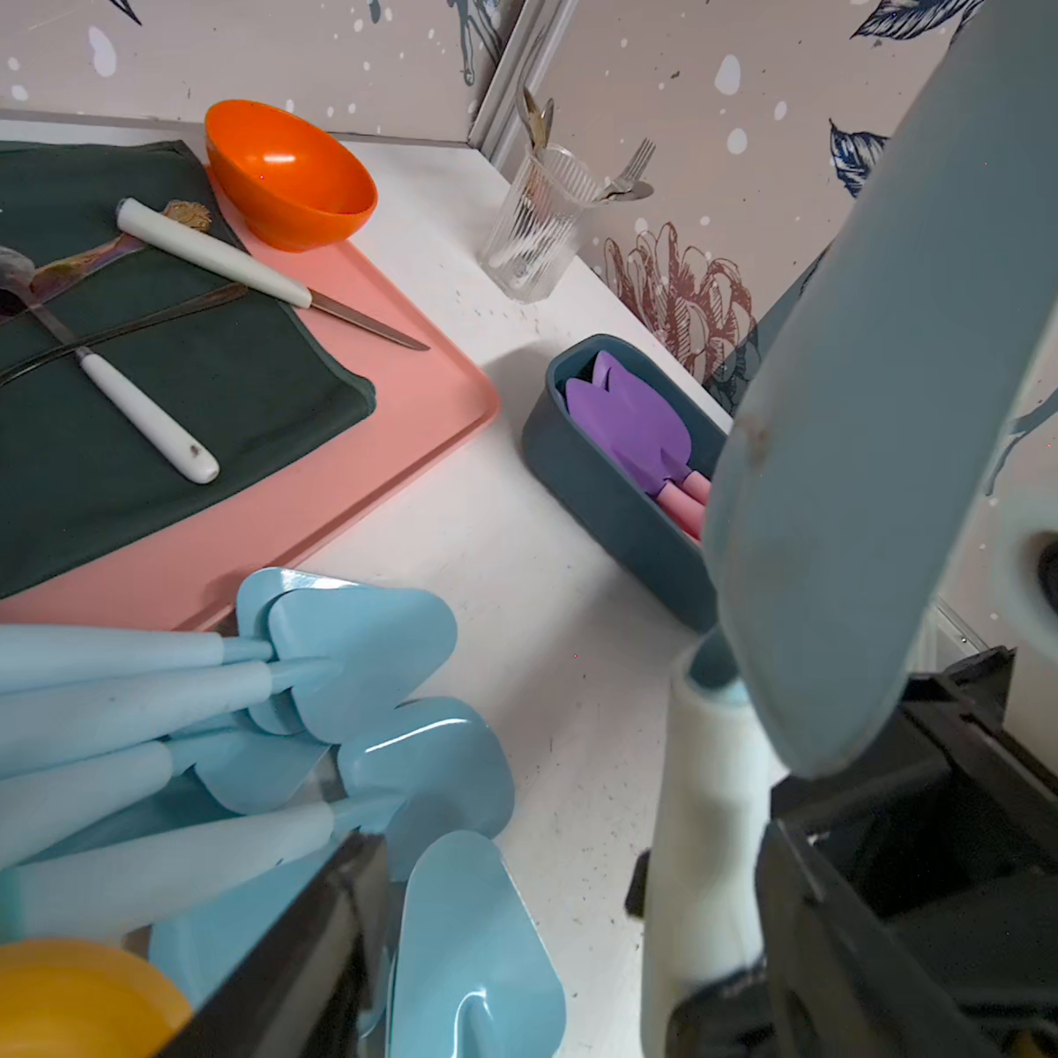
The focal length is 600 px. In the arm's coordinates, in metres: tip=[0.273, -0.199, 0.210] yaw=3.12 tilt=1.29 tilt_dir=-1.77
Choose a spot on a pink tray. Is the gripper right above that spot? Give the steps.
Pink tray: pixel (165, 582)
Going straight down, the gripper lands at: (297, 1010)
Error right in the picture ≈ -0.104 m
Error up in the picture ≈ 0.141 m
Picture right, in the arm's axes = (cos(yaw), sin(yaw)) = (cos(3.12), sin(3.12)) = (-1.000, 0.022)
Picture up, in the arm's axes = (-sin(yaw), cos(yaw)) = (-0.022, -1.000)
Move = error right × picture right + error up × picture up = -0.104 × (-1.000, 0.022) + 0.141 × (-0.022, -1.000) = (0.101, -0.143) m
Goal = tip + move = (0.273, -0.199) + (0.101, -0.143) = (0.374, -0.342) m
Distance to move = √(0.101² + (-0.143)²) = 0.175 m
Lined up (within 0.02 m)? 0.175 ≥ 0.02, so no
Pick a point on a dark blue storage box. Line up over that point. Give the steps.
Dark blue storage box: pixel (564, 457)
Going straight down, the gripper lands at: (297, 1010)
Error right in the picture ≈ 0.086 m
Error up in the picture ≈ 0.301 m
Picture right, in the arm's axes = (cos(yaw), sin(yaw)) = (cos(3.12), sin(3.12)) = (-1.000, 0.022)
Picture up, in the arm's axes = (-sin(yaw), cos(yaw)) = (-0.022, -1.000)
Move = error right × picture right + error up × picture up = 0.086 × (-1.000, 0.022) + 0.301 × (-0.022, -1.000) = (-0.093, -0.299) m
Goal = tip + move = (0.273, -0.199) + (-0.093, -0.299) = (0.180, -0.498) m
Distance to move = √((-0.093)² + (-0.299)²) = 0.313 m
Lined up before moving (within 0.02 m)? 0.313 ≥ 0.02, so no
